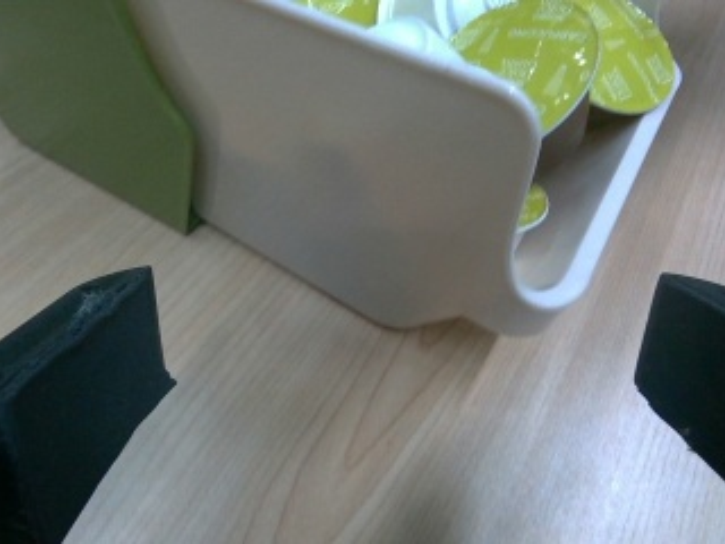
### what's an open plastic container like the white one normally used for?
it's used for storing small items and keeping them tidy.

### i need the depth for the tray near x=350, y=171
Report lengths in inches.
Close to 4.8 in.

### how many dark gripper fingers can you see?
two

### The spot at pixel x=402, y=520 or the spot at pixel x=211, y=28, farther from camera?
Probably the spot at pixel x=402, y=520.

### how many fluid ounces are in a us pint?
16 fluid ounces

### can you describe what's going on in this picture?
a white plastic container sits on a light wood-grain surface, with small round items with shiny lime green lids inside. there's a green piece next to it on the left, and dark gripper fingers show at the edges of the view.

